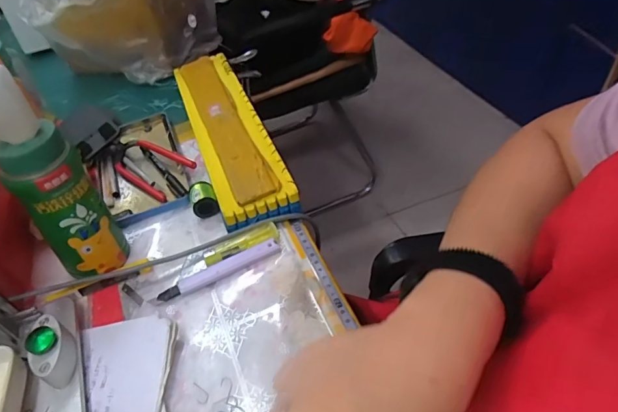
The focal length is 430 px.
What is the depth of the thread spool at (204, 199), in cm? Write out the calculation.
Edge pixels: (196, 182), (209, 218)
True size ≈ 4.1 cm
Apparent size = √((209 - 196)² + (218 - 182)²) = 38 px
Depth = focal length · true size / apparent size = 430 · 4.1 / 38 = 46.4 cm
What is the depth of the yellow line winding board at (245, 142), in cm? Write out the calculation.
Edge pixels: (206, 56), (264, 219)
True size ≈ 21.1 cm
Apparent size = √((264 - 206)² + (219 - 56)²) = 173 px
Depth = focal length · true size / apparent size = 430 · 21.1 / 173 = 52.4 cm
